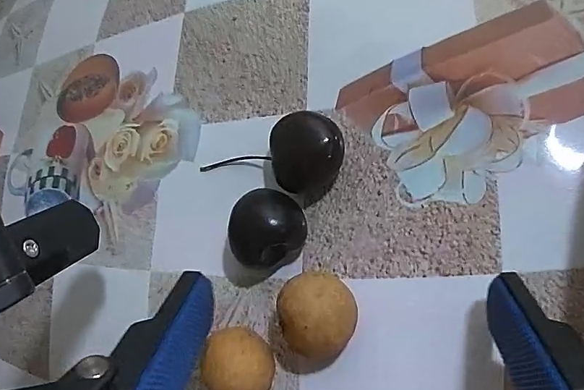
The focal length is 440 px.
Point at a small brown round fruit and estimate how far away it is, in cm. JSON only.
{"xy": [314, 302], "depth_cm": 12.0}
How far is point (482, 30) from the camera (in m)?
0.156
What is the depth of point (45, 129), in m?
0.213
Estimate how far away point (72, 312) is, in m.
0.170
